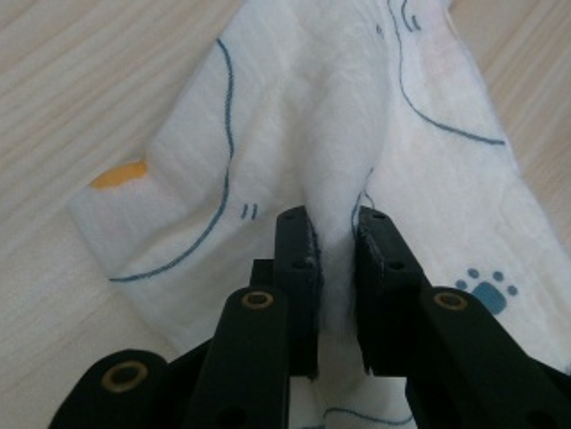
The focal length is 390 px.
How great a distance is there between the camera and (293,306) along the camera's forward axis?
7.5 centimetres

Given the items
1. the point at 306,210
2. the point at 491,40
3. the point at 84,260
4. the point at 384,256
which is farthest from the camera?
the point at 491,40

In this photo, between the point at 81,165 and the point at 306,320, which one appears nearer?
the point at 306,320

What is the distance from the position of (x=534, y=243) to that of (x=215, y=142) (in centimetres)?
9.4

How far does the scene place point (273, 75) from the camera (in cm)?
11.1

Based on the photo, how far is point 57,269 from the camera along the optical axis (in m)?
0.119

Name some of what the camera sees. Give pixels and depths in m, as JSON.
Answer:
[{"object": "cloth", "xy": [364, 117], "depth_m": 0.101}]

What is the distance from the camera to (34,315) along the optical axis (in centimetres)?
11.6

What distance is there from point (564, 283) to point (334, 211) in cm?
7.1

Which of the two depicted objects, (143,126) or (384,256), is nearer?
(384,256)

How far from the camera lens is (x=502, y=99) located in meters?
0.144

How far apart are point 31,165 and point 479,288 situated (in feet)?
0.454

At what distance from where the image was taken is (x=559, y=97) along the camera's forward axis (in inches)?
5.80

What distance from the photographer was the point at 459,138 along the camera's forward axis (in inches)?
4.50

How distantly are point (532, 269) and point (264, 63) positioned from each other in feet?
0.310

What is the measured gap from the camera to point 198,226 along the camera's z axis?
9.7cm

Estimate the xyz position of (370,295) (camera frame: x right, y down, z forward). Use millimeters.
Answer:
(17, 17, 79)

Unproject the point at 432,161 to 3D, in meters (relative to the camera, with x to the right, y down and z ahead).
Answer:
(0.042, -0.015, 0.109)
